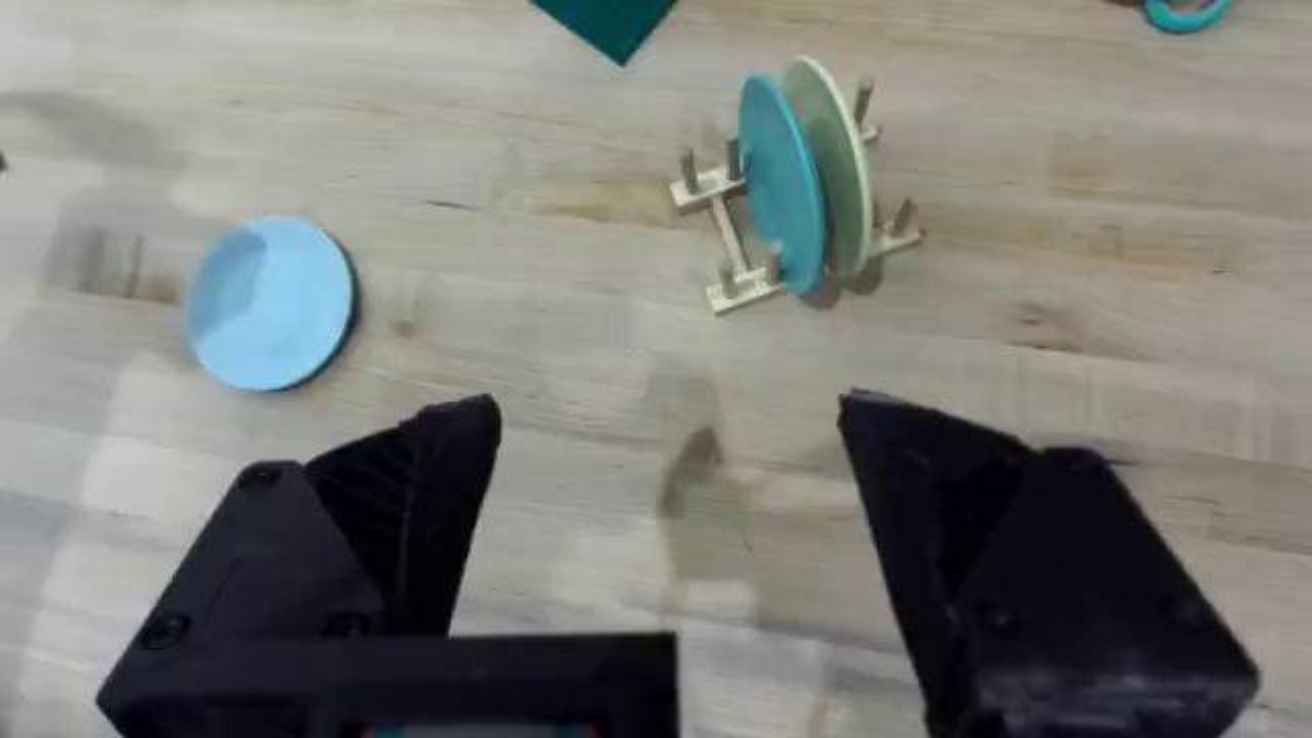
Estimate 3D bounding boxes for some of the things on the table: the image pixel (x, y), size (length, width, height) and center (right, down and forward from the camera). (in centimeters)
- light blue plate: [780, 167], [10.4, 2.5, 11.6], [6.5, -9.0, 39.7] cm

